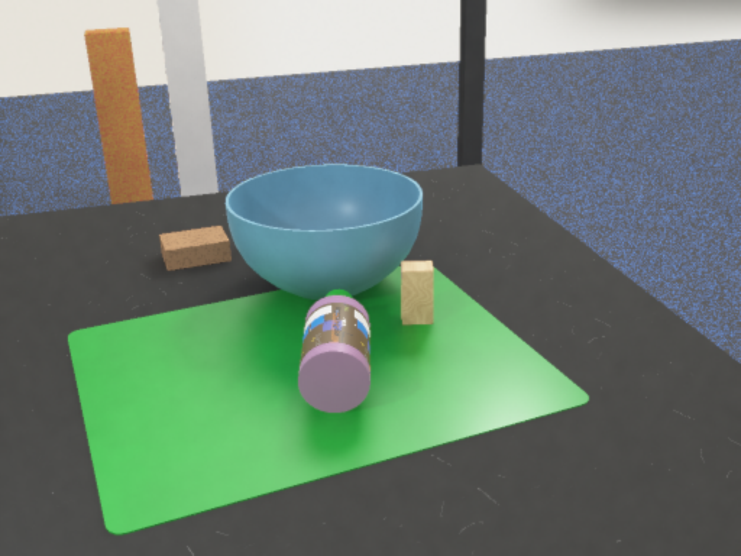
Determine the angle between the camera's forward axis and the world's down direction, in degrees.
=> 65 deg
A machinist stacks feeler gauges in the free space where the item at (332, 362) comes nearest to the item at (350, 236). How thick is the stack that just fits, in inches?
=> 0.7 in
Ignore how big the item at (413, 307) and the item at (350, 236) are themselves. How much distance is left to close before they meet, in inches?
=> 0.6 in
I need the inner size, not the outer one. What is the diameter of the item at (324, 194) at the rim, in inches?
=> 8.3 in
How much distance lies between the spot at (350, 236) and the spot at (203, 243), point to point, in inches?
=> 10.2 in
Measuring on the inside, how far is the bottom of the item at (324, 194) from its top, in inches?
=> 4.0 in
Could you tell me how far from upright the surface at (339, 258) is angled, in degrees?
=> 11 deg
